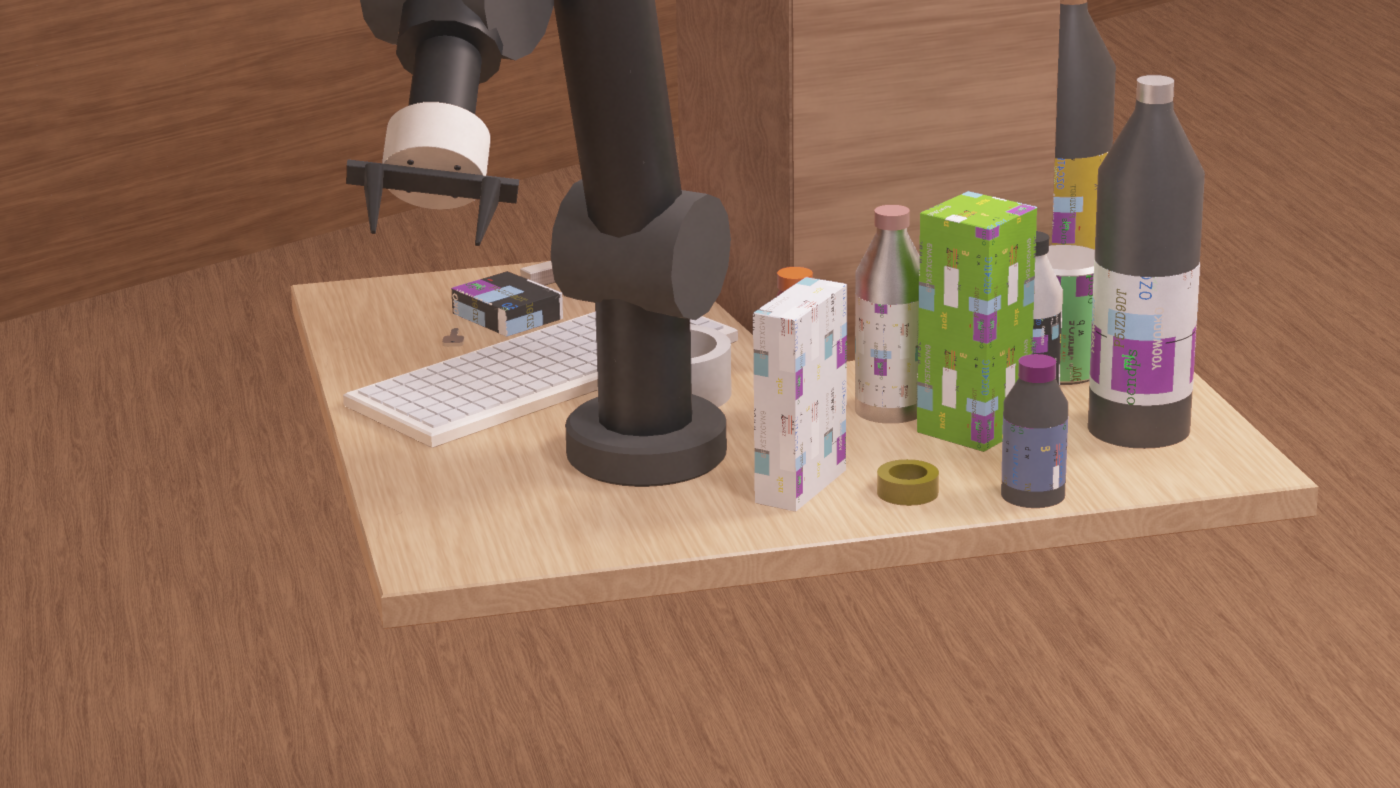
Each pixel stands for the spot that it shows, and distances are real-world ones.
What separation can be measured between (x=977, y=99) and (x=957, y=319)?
0.270 m

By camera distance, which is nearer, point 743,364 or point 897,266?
point 897,266

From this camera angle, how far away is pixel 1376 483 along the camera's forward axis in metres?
4.015

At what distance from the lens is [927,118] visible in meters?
2.485

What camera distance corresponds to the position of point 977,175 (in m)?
2.525

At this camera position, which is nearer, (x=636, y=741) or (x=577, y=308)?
(x=577, y=308)

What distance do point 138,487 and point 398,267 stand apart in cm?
98.2

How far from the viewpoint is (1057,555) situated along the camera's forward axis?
3.812 meters

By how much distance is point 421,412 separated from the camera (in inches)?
94.76

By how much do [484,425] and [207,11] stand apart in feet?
8.515

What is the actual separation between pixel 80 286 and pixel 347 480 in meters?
2.613

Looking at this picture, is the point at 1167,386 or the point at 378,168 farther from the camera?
the point at 1167,386

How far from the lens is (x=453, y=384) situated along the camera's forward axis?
2465 millimetres

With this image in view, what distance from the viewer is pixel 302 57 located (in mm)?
4976

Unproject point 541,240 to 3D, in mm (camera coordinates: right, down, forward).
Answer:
(-290, -281, 5062)

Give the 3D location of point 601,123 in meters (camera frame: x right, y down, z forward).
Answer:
(-0.077, -0.213, 2.176)

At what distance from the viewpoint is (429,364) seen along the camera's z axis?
100.64 inches
